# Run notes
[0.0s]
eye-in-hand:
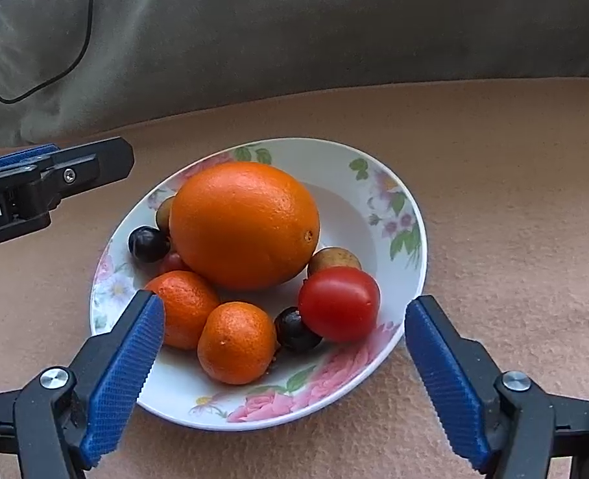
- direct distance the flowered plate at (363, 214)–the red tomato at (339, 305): 72mm
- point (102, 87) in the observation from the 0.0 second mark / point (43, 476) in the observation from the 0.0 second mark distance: 327mm
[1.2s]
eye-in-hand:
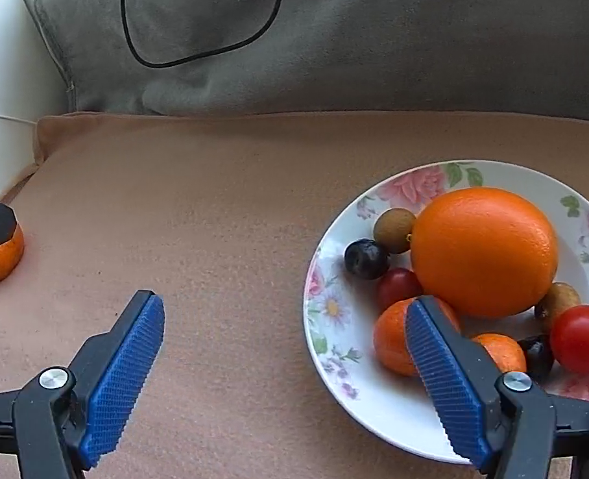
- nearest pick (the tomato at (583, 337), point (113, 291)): the tomato at (583, 337)
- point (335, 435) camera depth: 177mm
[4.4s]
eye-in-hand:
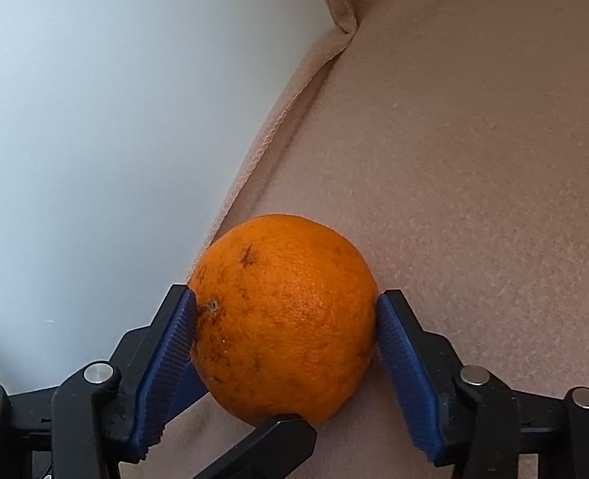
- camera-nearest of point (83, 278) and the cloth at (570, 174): the cloth at (570, 174)
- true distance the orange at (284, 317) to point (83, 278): 138mm
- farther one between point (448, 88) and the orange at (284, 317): point (448, 88)
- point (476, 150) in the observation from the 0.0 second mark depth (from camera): 239mm
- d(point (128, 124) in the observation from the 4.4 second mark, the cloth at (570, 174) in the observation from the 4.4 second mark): 184mm
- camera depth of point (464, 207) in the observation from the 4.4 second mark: 129mm
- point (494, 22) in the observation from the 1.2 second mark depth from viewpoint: 214mm
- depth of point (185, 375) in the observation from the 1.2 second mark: 217mm
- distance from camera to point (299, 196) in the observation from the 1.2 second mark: 290mm
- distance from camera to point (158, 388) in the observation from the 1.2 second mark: 213mm
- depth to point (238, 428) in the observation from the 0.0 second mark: 139mm
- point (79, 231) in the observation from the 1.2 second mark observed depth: 326mm
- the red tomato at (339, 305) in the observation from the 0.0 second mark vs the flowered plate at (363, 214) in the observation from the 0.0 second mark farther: the flowered plate
